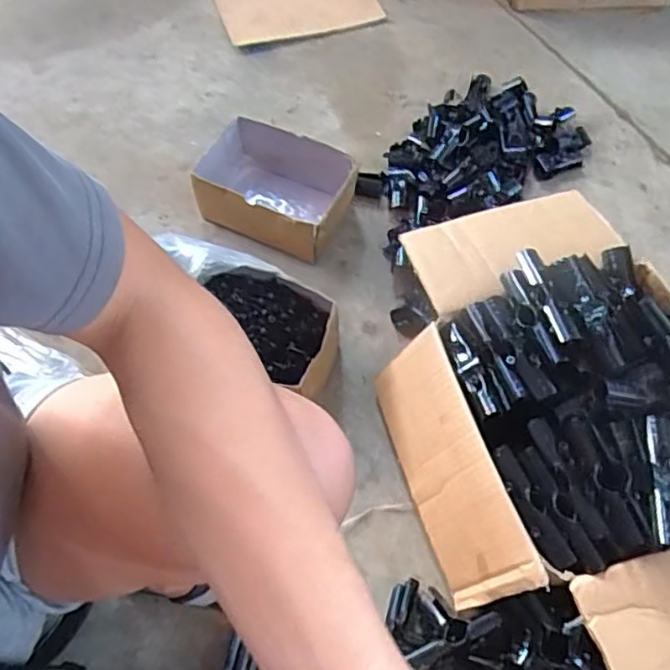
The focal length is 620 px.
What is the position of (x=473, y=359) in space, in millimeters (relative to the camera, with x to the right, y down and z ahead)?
(158, 28, 715)

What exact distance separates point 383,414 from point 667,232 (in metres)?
0.552

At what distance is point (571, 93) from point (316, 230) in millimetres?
602

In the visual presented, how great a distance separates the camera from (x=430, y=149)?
1.015 metres

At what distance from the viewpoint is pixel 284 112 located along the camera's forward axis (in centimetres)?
109.4

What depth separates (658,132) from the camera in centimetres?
115.8

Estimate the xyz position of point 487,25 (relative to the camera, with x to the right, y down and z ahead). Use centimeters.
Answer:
(29.1, -59.1, 119.2)

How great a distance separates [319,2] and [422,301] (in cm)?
73.0

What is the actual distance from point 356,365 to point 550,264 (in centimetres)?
29.4

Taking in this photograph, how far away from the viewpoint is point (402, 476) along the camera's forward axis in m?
0.768

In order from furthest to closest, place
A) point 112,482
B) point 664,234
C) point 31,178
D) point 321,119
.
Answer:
1. point 321,119
2. point 664,234
3. point 112,482
4. point 31,178

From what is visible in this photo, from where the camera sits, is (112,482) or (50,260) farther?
(112,482)

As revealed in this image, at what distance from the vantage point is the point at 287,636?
247 millimetres

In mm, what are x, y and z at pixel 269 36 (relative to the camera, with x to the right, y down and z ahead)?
(-124, -571, 1193)

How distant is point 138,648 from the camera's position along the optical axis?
0.696m

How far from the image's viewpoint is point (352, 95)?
1.122 metres

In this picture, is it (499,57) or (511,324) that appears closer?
(511,324)

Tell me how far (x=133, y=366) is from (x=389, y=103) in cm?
93.0

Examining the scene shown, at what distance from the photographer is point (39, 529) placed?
426mm

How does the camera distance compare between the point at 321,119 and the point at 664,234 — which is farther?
the point at 321,119

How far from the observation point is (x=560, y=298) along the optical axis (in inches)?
27.10

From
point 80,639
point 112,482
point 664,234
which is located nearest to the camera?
point 112,482

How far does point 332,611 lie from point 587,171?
96.5cm
